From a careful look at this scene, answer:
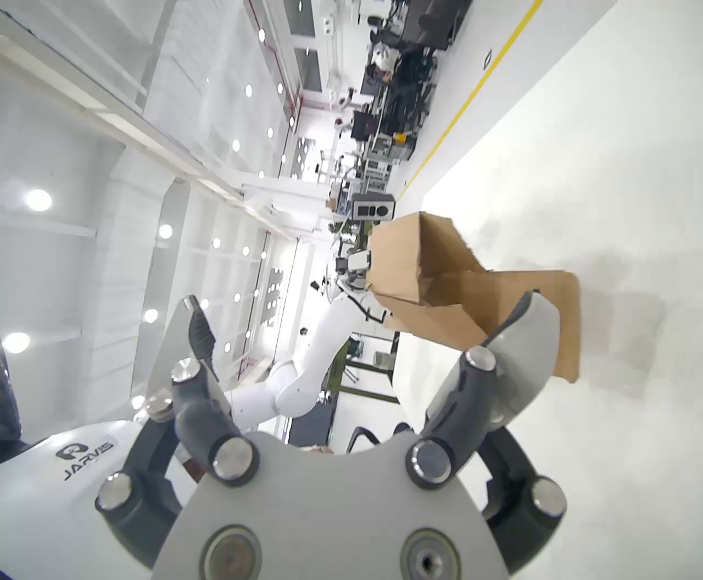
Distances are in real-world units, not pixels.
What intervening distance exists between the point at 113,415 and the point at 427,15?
6.31m

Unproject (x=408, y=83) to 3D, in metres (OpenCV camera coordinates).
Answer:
(0.762, -2.453, 3.261)

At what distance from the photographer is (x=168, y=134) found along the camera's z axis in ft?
12.54

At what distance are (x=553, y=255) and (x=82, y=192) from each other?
488.4 centimetres

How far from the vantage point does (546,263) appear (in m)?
0.27

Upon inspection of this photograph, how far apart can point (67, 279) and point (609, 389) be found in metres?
4.87

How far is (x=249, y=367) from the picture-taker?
6.09m

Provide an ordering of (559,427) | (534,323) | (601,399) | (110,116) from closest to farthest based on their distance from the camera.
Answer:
(534,323), (601,399), (559,427), (110,116)

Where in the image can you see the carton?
[440, 290]

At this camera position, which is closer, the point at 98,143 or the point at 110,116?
the point at 110,116

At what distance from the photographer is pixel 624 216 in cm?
19.1

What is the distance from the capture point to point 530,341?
0.262 ft

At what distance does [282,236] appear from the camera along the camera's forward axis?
6561 mm

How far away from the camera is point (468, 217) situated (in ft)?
1.53

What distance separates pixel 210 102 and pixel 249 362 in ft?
17.59

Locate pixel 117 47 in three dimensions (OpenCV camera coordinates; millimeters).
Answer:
(-3040, -2989, 3046)

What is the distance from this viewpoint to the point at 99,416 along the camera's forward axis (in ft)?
10.78

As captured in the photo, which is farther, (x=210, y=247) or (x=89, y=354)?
(x=210, y=247)
